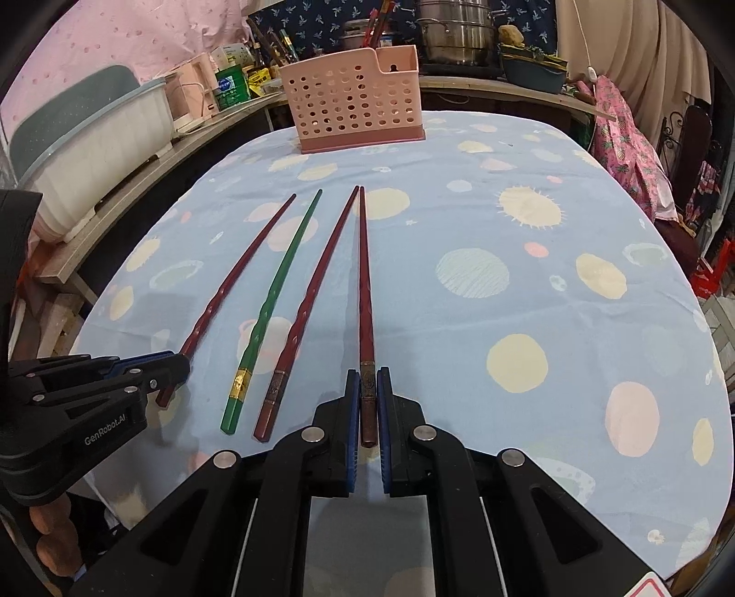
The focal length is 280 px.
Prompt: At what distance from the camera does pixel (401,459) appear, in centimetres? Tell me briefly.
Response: Seen from the camera, pixel (401,459) lies at a depth of 6.7 cm.

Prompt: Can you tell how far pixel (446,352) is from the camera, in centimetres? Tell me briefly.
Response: The depth of pixel (446,352) is 14.7 cm.

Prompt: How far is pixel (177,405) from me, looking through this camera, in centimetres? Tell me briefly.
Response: The camera sees pixel (177,405) at a depth of 14.8 cm.

